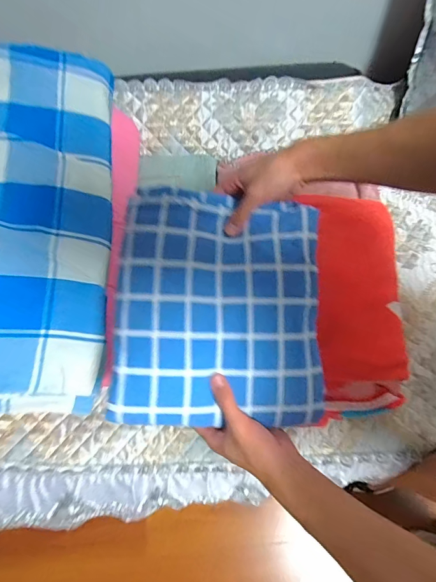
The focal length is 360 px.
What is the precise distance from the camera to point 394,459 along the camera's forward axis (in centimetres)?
67.6

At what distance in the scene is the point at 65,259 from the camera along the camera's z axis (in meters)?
0.53

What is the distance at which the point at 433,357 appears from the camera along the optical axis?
2.374 ft

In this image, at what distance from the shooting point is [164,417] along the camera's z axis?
397mm

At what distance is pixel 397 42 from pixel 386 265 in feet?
1.73

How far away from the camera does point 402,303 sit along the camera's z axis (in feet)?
2.49

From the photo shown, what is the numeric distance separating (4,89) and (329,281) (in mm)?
608

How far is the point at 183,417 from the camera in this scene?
395 mm

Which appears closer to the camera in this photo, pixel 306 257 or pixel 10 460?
pixel 306 257

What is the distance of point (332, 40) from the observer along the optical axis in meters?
0.79

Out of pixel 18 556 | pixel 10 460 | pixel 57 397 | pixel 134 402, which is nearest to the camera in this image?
pixel 134 402

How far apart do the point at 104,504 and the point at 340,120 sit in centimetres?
91.3

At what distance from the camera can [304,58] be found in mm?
843

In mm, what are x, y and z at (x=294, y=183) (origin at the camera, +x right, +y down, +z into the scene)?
(92, -128, 434)

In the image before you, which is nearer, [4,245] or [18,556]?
[4,245]

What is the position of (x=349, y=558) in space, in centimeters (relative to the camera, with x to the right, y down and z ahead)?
(11.3, 23.0, 31.3)

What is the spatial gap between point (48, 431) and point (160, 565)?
1.787ft

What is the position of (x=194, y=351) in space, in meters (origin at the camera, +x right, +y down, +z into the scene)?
(-0.026, 0.067, 0.398)

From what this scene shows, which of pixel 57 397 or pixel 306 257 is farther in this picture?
pixel 57 397

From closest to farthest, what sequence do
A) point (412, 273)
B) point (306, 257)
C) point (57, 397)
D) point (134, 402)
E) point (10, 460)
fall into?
point (134, 402), point (306, 257), point (57, 397), point (10, 460), point (412, 273)

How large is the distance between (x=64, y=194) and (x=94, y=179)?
2.24 inches

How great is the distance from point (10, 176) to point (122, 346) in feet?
1.17

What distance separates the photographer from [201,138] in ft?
2.60
